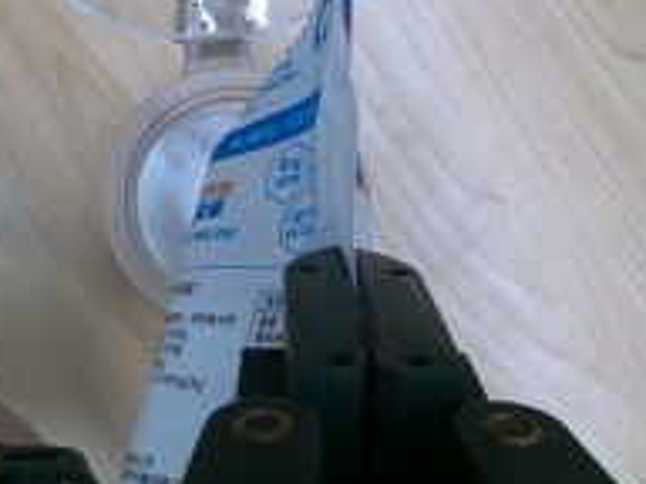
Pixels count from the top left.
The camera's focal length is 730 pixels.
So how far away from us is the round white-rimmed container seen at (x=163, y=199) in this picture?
21.3 cm.
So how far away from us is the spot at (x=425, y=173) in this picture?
32.6 cm.
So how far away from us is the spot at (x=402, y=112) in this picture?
32.4 cm.
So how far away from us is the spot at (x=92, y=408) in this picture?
29.2 cm.
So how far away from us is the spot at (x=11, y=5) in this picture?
29.0 cm.
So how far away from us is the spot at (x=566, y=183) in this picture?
34.1 cm.
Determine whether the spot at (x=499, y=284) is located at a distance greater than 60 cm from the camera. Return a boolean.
False
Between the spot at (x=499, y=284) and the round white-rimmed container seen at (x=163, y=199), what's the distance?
17.6 cm.
